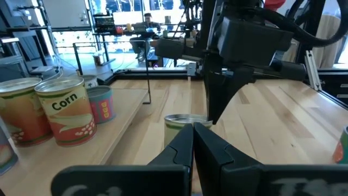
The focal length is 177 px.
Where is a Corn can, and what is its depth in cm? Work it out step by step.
Location: (68, 111)
Edge pixels: (57, 79), (77, 145)
Apparent size = √((77 − 57)² + (145 − 79)²) = 69 px
Actual size ≈ 11.3 cm
Depth = focal length × actual size / apparent size = 177 × 11.3 / 69 = 29.0 cm
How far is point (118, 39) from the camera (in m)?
3.47
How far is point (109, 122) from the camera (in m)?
0.36
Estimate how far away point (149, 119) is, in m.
0.44
